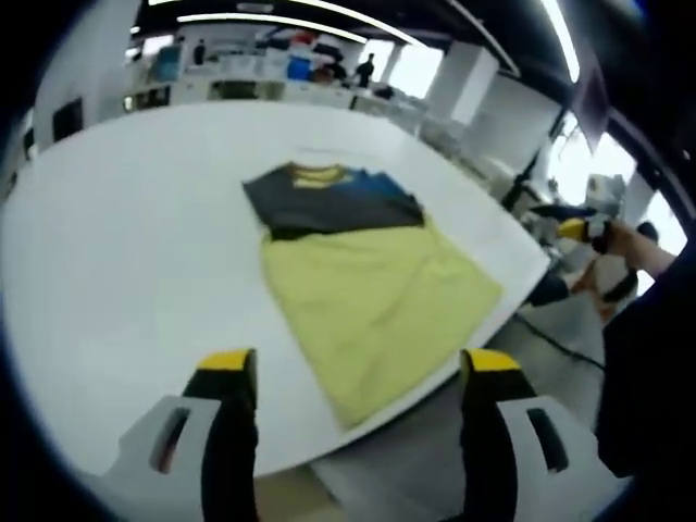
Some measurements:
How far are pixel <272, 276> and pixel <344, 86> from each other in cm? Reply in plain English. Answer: Close to 280.1 cm.
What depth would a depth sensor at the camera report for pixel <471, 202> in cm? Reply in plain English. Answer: Somewhere near 67.3 cm.
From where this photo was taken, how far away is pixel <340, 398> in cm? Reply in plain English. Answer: Looks like 18.9 cm.
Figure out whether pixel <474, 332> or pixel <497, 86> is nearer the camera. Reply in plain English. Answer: It looks like pixel <474, 332> is nearer.
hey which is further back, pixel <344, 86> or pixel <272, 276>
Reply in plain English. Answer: Pixel <344, 86> is the more distant one.
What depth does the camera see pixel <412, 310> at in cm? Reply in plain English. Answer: About 29.4 cm.
